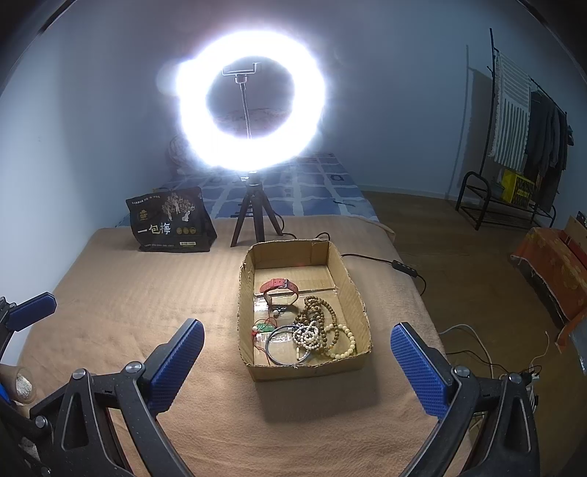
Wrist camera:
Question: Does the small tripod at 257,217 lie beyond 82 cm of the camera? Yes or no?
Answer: no

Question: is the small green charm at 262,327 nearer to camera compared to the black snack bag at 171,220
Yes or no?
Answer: yes

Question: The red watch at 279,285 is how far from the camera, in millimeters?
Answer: I'd estimate 357 mm.

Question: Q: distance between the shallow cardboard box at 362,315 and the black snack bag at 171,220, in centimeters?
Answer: roughly 48.6 cm

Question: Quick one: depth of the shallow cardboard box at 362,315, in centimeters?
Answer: 31.3 cm or so.

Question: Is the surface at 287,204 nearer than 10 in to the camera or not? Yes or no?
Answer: no

